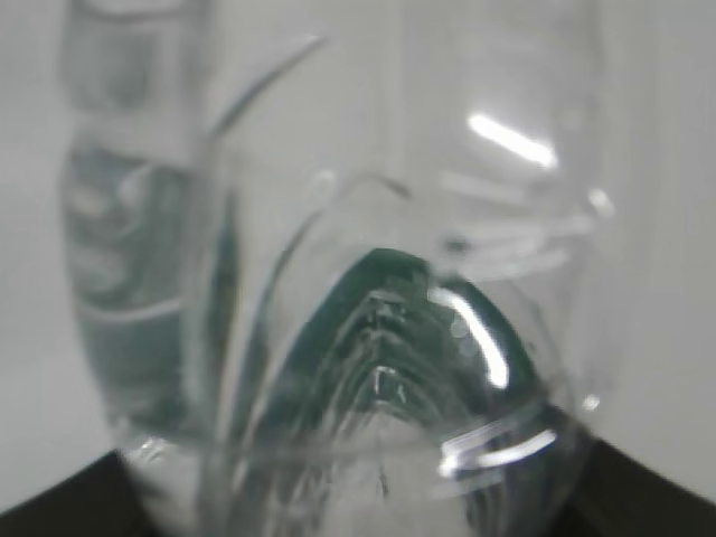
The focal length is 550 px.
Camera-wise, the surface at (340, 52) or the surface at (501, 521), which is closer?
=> the surface at (501, 521)
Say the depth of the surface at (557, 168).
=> 34.0cm
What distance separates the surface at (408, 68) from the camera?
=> 33.2cm
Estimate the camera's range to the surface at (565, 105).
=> 33.9cm
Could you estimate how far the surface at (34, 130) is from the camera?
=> 31.5cm
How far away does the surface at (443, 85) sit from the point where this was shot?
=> 33.6cm
